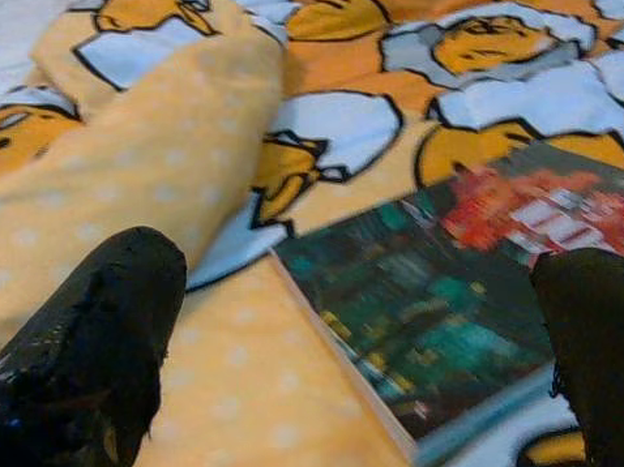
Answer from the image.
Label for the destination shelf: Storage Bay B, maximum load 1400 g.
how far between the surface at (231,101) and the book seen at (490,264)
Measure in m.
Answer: Measured point to point, the surface at (231,101) and the book seen at (490,264) are 0.192 m apart.
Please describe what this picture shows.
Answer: The picture shows two dark gripper fingers above a book with a dark green and red cover, which lies on yellow and orange fabric printed with cartoon egg characters.
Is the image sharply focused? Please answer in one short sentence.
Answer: No, the image is somewhat blurry.
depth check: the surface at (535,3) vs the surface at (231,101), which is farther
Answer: Looking at the surface at (535,3) and the surface at (231,101), the one further back is the surface at (535,3).
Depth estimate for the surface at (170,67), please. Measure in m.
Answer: Relative to the camera, the surface at (170,67) sits at a depth of 0.358 m.
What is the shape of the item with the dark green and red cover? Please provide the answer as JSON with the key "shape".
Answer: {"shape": "rectangular"}
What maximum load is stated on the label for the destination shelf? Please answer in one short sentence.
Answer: The stated maximum load is 1400 g.
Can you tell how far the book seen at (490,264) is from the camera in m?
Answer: The book seen at (490,264) lies at roughly 0.257 m from the camera.
